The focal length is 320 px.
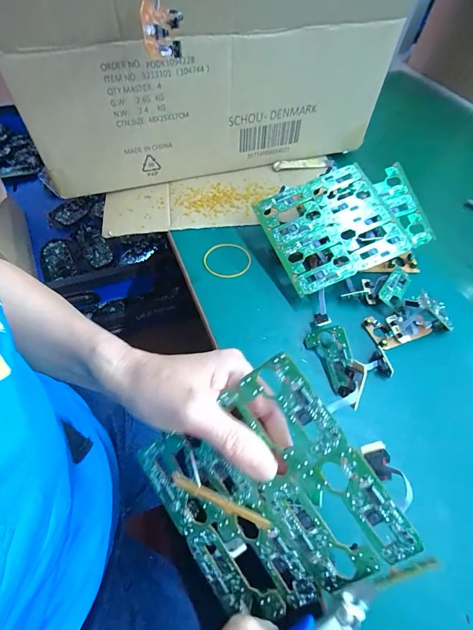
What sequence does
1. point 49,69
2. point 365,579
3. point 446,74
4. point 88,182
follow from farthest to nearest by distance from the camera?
point 446,74, point 88,182, point 49,69, point 365,579

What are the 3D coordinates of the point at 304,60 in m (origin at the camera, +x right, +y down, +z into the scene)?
(0.084, -0.318, 0.397)

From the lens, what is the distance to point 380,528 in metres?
0.184

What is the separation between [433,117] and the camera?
696 millimetres

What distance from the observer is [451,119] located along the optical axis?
2.269ft

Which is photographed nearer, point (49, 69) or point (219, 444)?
point (219, 444)

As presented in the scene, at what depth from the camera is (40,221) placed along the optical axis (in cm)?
66.5

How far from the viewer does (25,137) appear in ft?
2.658

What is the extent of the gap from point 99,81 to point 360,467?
44.5 centimetres

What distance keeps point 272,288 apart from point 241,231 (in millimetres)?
101

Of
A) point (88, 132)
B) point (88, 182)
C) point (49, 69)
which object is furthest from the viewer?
point (88, 182)

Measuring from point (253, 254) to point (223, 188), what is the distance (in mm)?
132

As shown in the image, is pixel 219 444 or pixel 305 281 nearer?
pixel 219 444

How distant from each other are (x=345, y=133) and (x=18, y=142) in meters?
0.804

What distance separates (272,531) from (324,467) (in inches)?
2.16

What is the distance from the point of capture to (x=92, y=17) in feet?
0.992

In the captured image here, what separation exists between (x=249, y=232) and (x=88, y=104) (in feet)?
0.770

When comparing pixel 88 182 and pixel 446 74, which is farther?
pixel 446 74

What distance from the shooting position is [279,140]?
474 mm

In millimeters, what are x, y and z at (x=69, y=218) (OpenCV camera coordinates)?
(-346, -201, 659)

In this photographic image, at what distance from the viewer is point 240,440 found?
193 millimetres

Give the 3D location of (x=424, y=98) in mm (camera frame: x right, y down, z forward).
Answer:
(419, -483, 710)

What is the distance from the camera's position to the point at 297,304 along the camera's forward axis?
1.194 ft
